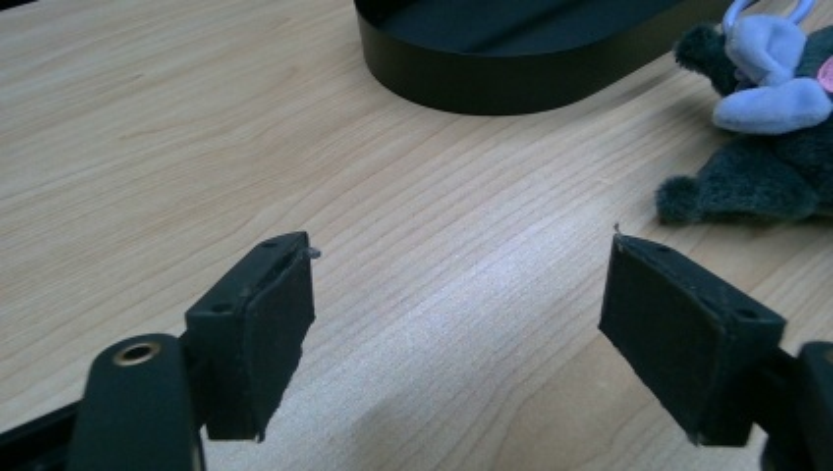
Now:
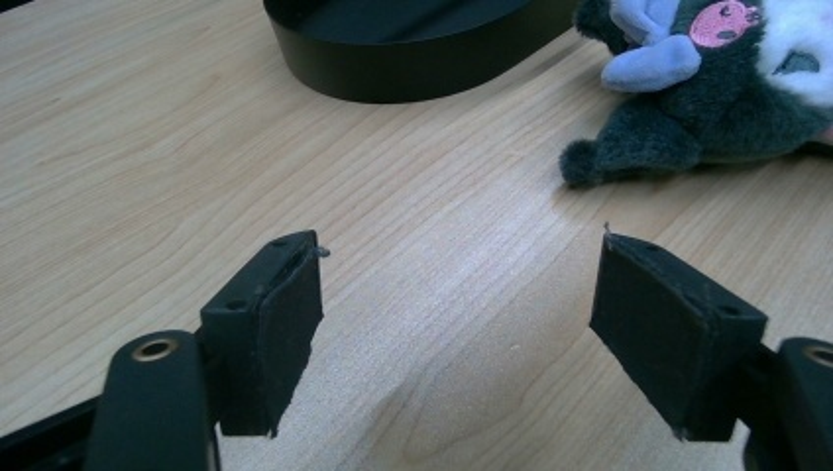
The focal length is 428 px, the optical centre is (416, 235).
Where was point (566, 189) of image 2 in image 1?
[658, 224]
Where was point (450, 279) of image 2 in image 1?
[535, 304]
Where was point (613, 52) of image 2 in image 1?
[718, 86]
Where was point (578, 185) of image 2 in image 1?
[671, 221]
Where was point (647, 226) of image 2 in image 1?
[745, 273]
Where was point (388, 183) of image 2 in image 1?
[470, 196]
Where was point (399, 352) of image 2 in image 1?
[482, 374]
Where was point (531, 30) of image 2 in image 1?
[624, 55]
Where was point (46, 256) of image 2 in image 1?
[125, 230]
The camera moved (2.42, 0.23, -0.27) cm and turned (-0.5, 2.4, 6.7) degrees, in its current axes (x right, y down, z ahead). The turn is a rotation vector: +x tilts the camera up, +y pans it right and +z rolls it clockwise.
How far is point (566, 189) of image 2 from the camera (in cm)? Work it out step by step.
Match in image 1: (658, 224)
Lens distortion: small
Corrected for the turn = (658, 224) rotated by (0.5, -2.4, -6.7) degrees = (632, 194)
Parallax in x = 632 - 566 = 66 px
Pixels from centre = 632 - 416 = 216 px
Depth = (focal length * move right - pixels from centre * move ahead) / parallax = (428 * 2.42 - 216 * (-0.27)) / 66 = (1035.76 - (-58.32)) / 66 = 1094.08 / 66 = 16.6 cm
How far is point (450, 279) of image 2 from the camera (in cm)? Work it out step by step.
Match in image 1: (535, 304)
Lens distortion: small
Corrected for the turn = (535, 304) rotated by (0.5, -2.4, -6.7) degrees = (523, 286)
Parallax in x = 523 - 450 = 73 px
Pixels from centre = 523 - 416 = 107 px
Depth = (focal length * move right - pixels from centre * move ahead) / parallax = (428 * 2.42 - 107 * (-0.27)) / 73 = (1035.76 - (-28.89)) / 73 = 1064.65 / 73 = 14.6 cm
